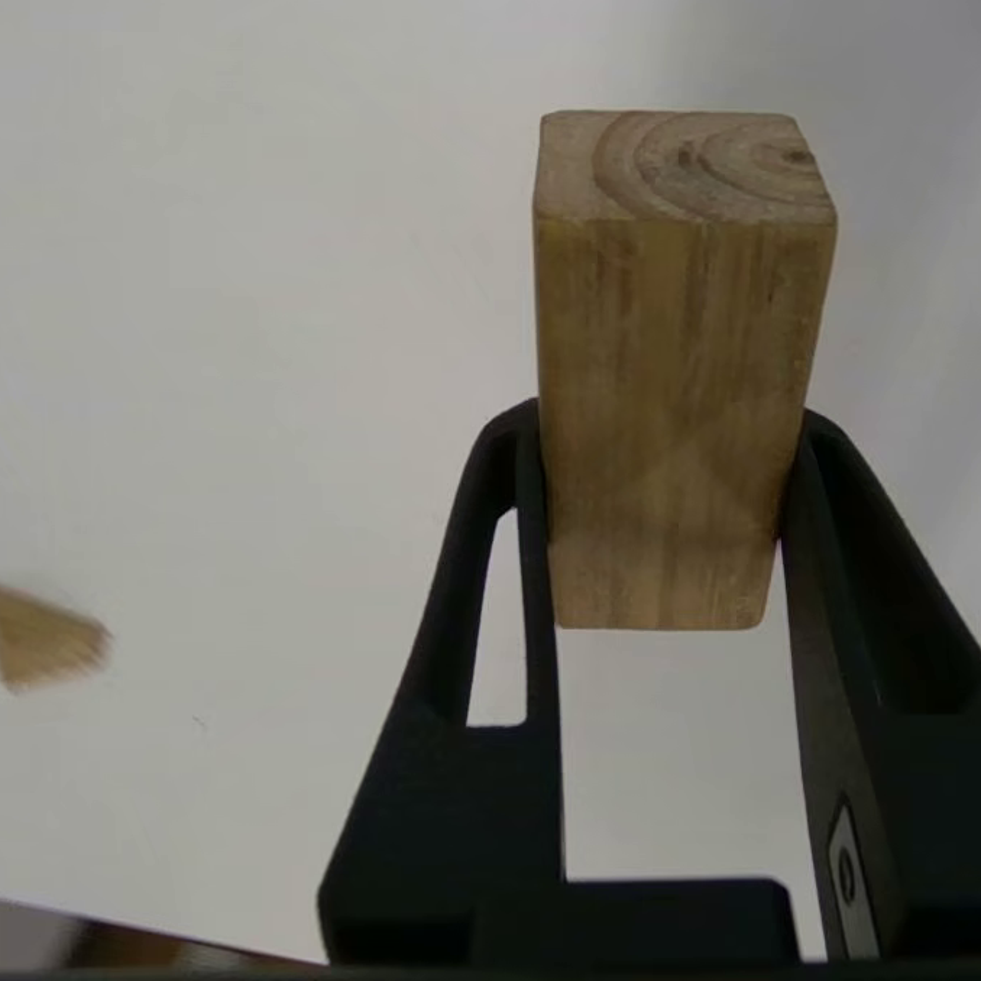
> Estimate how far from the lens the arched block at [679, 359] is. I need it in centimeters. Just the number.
9.6
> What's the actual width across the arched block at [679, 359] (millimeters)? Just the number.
28
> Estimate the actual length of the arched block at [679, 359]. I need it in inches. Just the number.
2.5
